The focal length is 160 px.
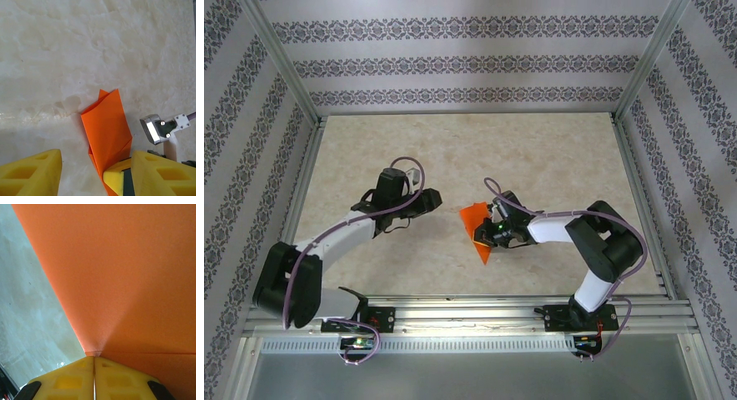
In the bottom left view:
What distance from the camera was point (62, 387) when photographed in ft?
0.219

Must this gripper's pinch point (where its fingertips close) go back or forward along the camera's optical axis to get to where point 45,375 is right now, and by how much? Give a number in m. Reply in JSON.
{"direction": "back", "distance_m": 0.025}

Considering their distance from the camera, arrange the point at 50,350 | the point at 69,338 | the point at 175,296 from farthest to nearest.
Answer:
1. the point at 50,350
2. the point at 69,338
3. the point at 175,296

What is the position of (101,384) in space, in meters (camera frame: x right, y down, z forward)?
(0.001, 0.032, 0.062)

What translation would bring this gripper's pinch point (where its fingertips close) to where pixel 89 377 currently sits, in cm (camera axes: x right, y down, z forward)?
(-0.2, -0.5, -2.6)

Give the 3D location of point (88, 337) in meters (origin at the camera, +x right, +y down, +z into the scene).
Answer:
(-0.005, 0.020, 0.091)

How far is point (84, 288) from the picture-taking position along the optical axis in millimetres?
82

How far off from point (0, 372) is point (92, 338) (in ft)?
1.273

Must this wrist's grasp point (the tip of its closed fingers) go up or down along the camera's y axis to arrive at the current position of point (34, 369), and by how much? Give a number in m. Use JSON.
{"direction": "down", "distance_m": 0.043}

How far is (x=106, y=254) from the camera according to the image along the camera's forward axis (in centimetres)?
6.6

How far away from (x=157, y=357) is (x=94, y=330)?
0.034 m

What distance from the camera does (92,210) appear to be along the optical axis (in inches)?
2.53

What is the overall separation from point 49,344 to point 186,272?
0.117 m

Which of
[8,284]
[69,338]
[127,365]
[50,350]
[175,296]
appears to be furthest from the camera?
[8,284]

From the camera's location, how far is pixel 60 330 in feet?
0.366

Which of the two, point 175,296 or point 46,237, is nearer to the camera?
point 175,296

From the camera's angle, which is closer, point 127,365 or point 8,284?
point 127,365

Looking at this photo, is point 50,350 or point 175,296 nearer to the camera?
point 175,296

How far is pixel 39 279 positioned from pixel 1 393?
37.2cm

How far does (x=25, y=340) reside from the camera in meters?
0.173

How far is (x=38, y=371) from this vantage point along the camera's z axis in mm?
175

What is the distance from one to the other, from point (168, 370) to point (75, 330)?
0.180ft

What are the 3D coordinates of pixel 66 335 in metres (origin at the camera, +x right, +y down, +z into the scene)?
(-0.021, 0.023, 0.108)

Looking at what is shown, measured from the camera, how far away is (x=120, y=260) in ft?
0.206

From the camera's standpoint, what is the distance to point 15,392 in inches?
12.66

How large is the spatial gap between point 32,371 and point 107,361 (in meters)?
0.152

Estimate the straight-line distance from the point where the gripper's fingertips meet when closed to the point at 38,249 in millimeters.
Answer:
79
